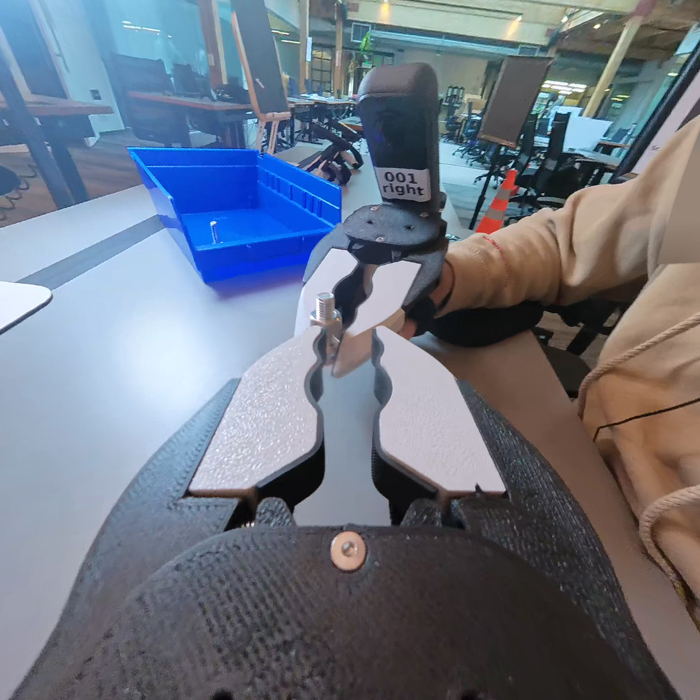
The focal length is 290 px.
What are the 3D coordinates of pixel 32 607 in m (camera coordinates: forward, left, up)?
(0.141, 0.152, -0.124)

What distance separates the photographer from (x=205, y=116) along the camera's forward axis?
2.890 metres

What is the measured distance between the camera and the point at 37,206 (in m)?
2.265

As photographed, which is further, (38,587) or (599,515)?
(599,515)

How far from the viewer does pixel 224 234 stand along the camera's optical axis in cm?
49.3

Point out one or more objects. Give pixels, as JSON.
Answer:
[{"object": "upright bolt", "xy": [213, 232]}]

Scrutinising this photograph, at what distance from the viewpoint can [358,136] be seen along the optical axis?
3.774 feet

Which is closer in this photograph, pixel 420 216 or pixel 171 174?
pixel 420 216

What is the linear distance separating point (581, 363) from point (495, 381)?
0.267 metres

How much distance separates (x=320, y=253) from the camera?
0.713 ft

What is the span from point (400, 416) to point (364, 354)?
90 mm

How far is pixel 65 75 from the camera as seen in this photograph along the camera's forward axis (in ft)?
12.291

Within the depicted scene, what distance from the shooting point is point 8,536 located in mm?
161

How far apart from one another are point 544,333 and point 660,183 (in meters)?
1.437

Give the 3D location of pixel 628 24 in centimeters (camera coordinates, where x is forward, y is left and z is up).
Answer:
(468.0, -444.2, 518.0)

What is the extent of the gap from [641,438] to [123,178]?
14.109ft

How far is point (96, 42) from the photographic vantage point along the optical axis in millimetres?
3987

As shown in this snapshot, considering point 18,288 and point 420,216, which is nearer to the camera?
point 420,216
